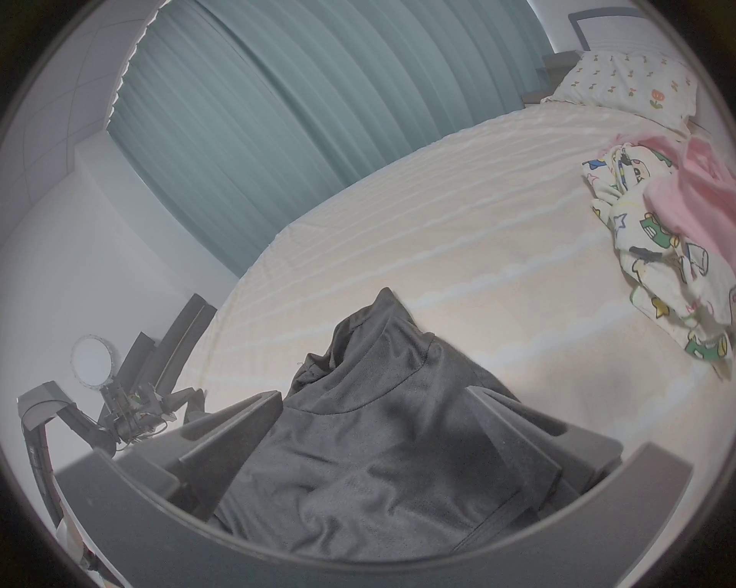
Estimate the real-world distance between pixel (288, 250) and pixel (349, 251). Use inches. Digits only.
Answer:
16
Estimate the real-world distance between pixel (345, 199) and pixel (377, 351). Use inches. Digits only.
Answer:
28
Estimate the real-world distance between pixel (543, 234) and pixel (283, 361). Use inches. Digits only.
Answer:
14
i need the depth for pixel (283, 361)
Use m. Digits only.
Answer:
0.27
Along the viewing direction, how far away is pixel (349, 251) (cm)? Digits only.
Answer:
38
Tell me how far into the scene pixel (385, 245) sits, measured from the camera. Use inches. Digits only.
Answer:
13
